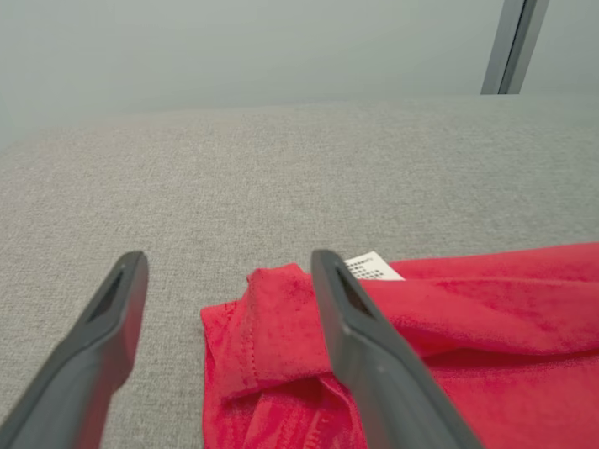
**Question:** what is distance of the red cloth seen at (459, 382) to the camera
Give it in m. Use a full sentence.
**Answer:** In camera coordinates, the red cloth seen at (459, 382) has a depth of 0.168 m.

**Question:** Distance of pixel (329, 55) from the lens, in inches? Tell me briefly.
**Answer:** Measured from the camera, pixel (329, 55) is 25.4 in away.

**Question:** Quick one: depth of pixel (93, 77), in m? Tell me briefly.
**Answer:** The distance from the camera to pixel (93, 77) is 0.635 m.

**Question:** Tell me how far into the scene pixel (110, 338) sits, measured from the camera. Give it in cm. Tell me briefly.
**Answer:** Pixel (110, 338) appears at a camera distance of 7.2 cm.

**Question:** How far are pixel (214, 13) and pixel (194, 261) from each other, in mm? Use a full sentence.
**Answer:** The direct distance between pixel (214, 13) and pixel (194, 261) works out to 496 mm.

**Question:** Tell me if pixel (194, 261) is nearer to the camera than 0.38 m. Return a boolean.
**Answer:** True

